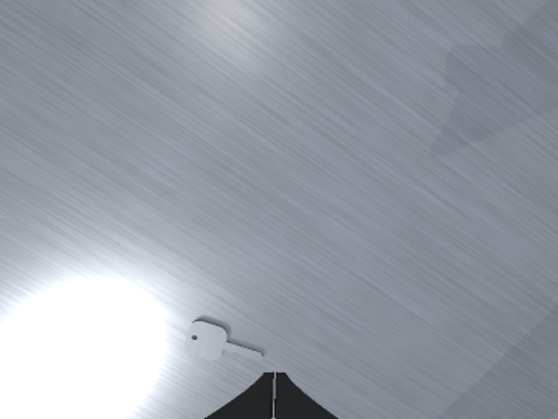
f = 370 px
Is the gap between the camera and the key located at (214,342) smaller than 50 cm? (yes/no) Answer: yes
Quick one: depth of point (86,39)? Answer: 23.6 cm
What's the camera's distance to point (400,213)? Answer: 24.4 cm
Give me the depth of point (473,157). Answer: 24.0 cm
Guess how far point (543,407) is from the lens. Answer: 25.8 cm
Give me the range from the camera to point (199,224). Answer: 24.7 cm
